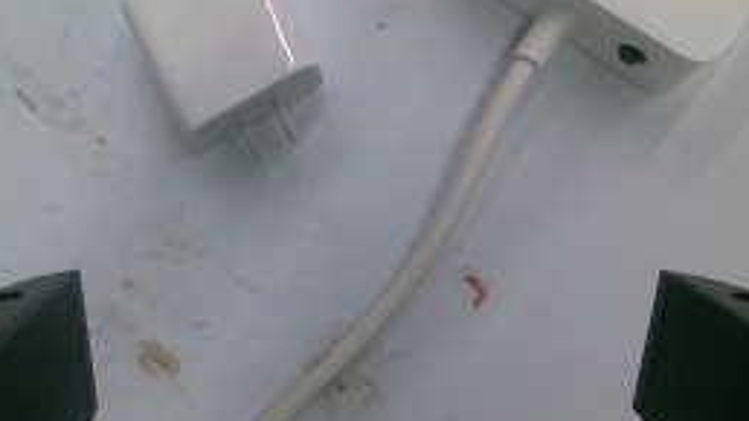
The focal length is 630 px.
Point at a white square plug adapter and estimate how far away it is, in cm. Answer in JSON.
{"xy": [663, 1], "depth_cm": 17.1}
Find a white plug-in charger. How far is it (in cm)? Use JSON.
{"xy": [216, 27], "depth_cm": 19.1}
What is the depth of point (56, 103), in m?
0.227
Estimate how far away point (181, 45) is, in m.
0.193
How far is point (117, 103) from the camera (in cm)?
22.3
